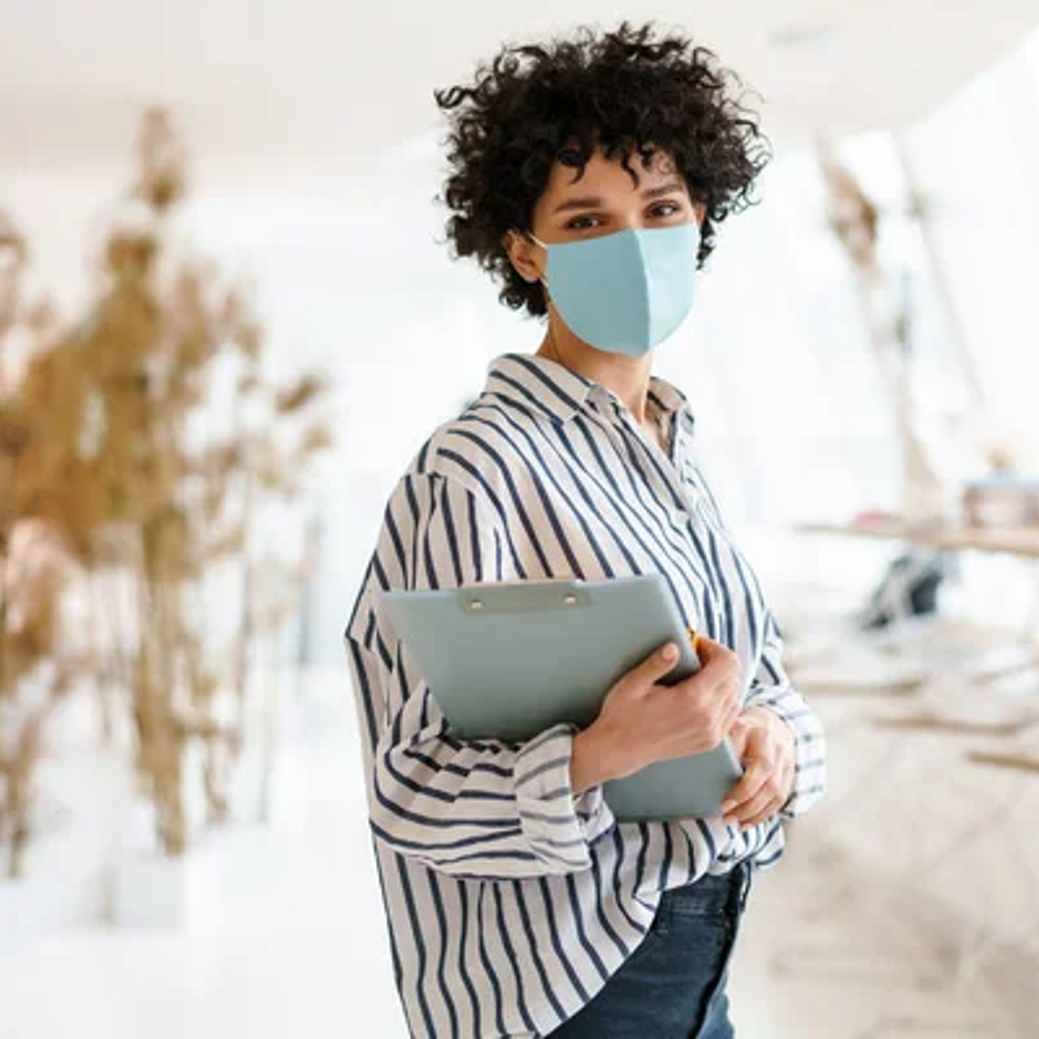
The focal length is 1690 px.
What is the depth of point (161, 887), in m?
5.398
